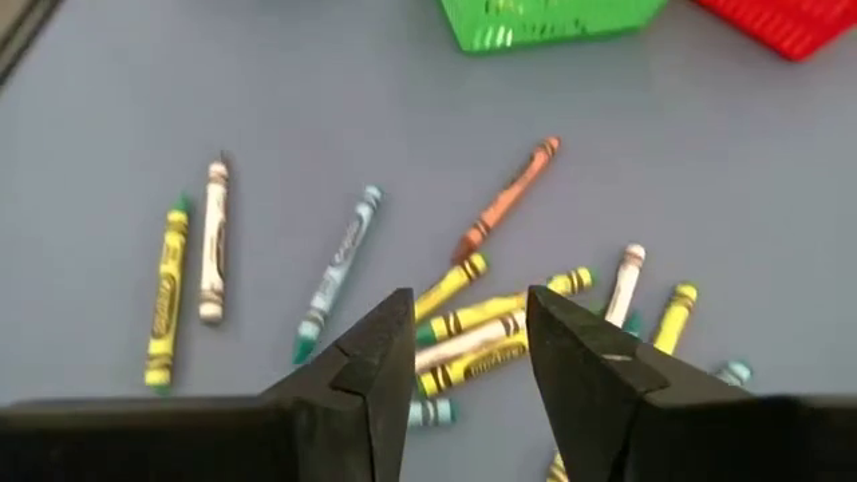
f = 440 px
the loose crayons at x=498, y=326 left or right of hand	right
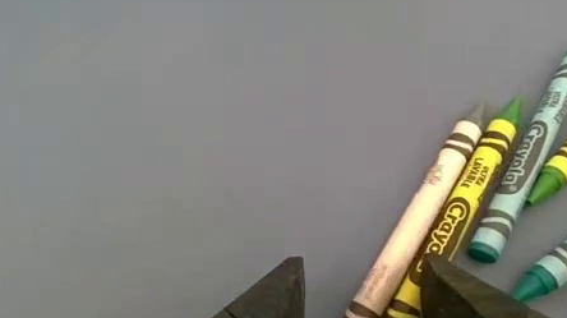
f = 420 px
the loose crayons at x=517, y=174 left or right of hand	right
